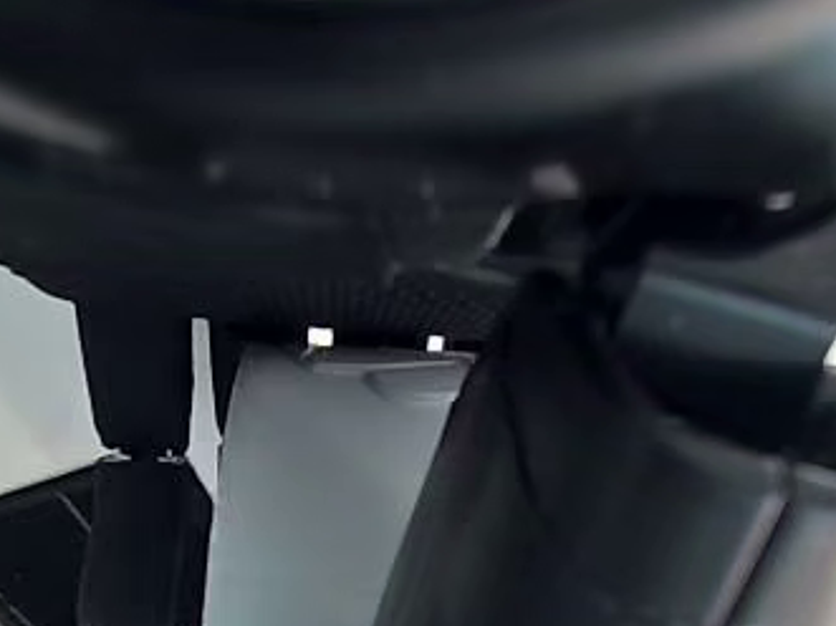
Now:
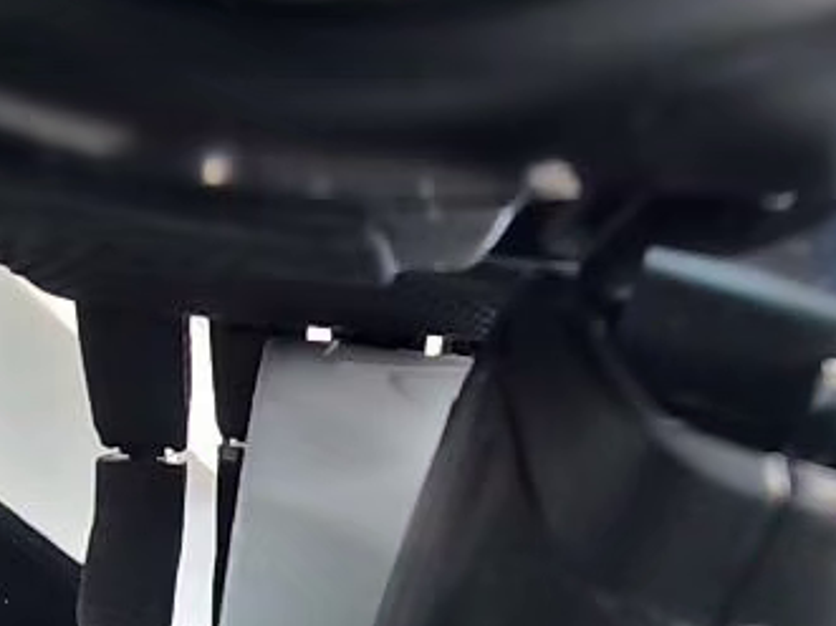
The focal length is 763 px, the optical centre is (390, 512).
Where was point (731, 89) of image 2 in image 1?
on the gripper
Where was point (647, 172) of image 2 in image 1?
on the gripper
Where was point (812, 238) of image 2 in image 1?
on the gripper
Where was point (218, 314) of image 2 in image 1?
on the gripper
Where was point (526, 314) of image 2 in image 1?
on the gripper
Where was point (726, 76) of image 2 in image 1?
on the gripper
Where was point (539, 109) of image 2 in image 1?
on the gripper
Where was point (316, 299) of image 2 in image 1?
on the gripper
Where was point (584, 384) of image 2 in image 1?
on the gripper
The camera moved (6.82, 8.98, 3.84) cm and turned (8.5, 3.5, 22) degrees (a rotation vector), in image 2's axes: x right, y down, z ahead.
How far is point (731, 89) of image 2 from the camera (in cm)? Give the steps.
Same point in image 1: it moves with the camera, so can't triangulate
Depth by eye ~ 4.4 cm
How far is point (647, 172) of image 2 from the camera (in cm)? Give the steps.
Same point in image 1: it moves with the camera, so can't triangulate
Depth by eye ~ 4.9 cm
